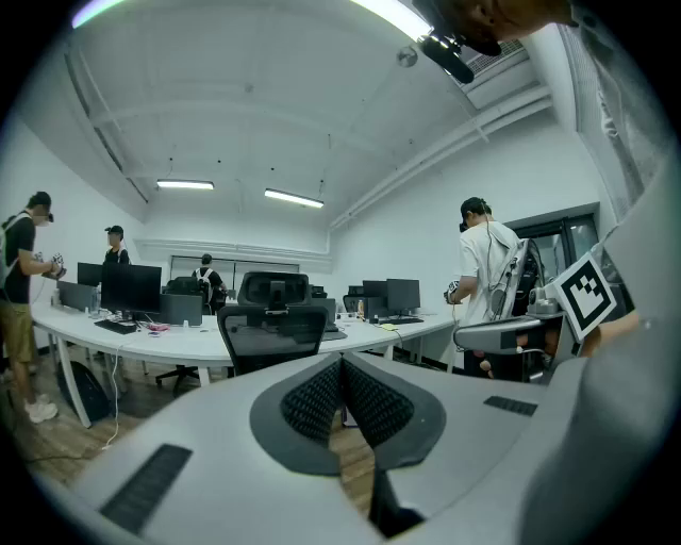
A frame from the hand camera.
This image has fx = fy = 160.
If I drew a straight line from point [232, 273] to point [331, 247], how long would it be, in m? Tell me briefly.
Somewhere around 2.9 m.
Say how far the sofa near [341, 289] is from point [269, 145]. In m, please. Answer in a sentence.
I can't see the sofa here.
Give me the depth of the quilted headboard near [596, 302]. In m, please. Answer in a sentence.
I can't spot any quilted headboard.
Compare point [374, 244] with point [385, 129]: which one is closer to the camera? Tell me briefly.
Point [385, 129], I think.
Point to a chair.
[270, 325]
